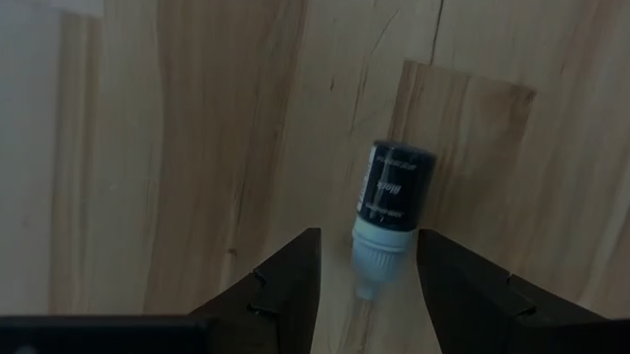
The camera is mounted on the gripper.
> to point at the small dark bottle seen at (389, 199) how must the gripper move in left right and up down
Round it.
Right by 0 centimeters / up by 2 centimeters
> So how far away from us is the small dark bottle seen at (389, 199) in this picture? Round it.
10 centimeters
